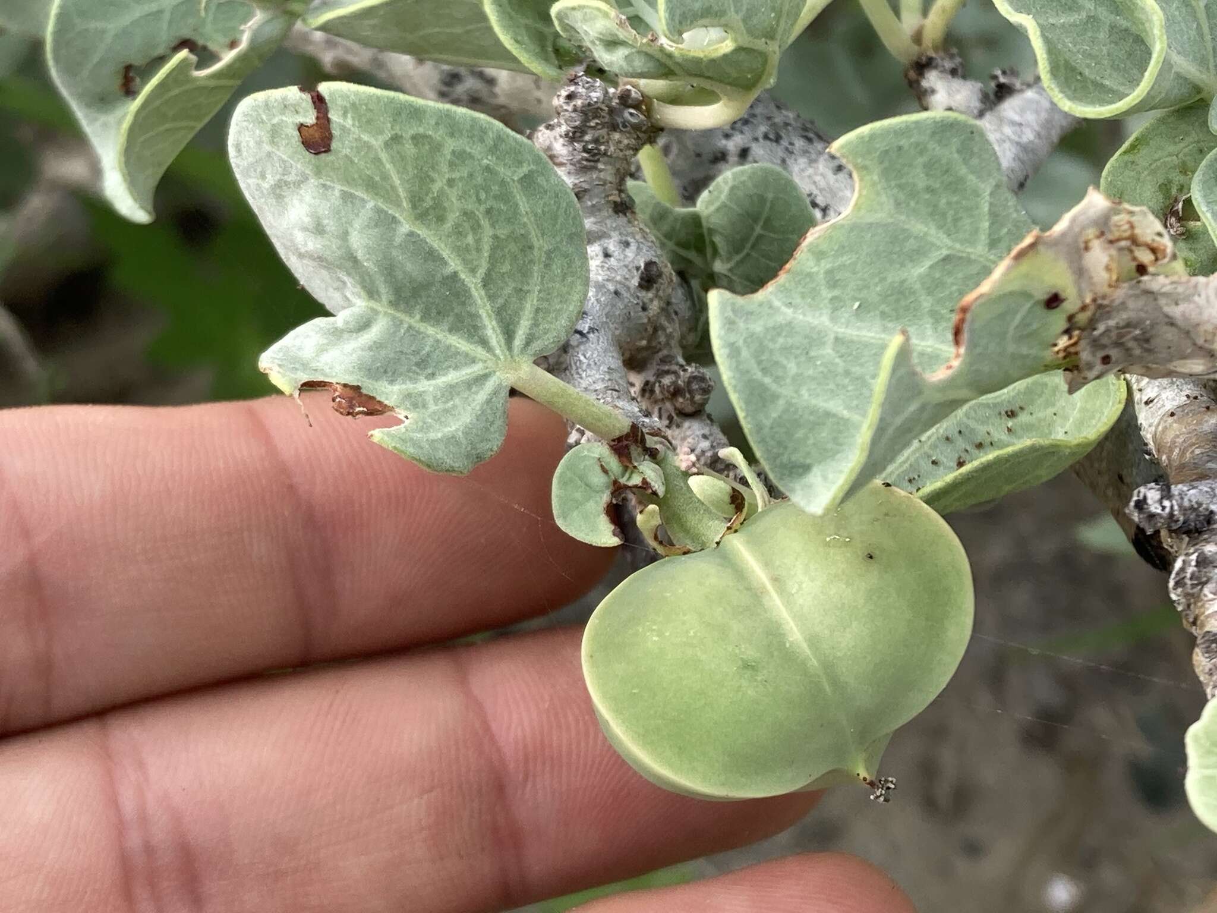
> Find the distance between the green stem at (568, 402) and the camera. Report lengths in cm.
11
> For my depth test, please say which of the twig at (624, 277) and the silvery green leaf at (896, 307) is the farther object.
twig
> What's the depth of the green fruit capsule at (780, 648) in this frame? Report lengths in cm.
10
